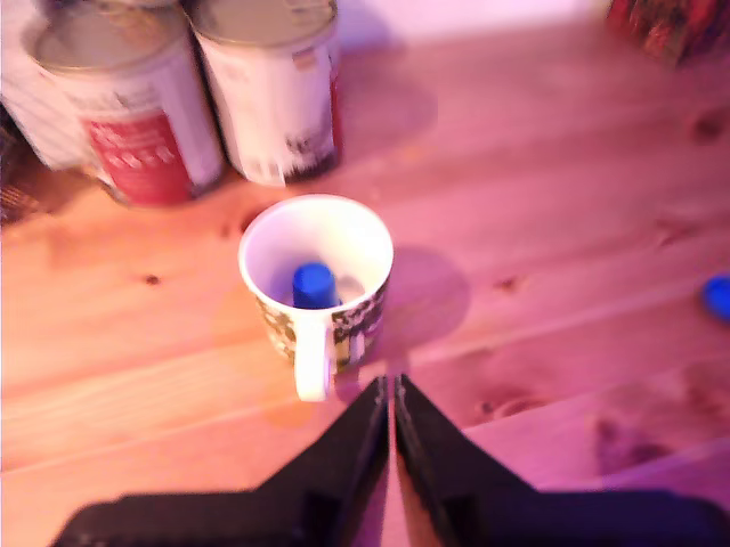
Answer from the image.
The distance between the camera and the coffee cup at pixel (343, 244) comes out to 319 mm.
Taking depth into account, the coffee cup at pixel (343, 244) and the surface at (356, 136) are 183 mm apart.
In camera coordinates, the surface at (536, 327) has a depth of 347 mm.
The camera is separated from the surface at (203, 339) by 335 mm.
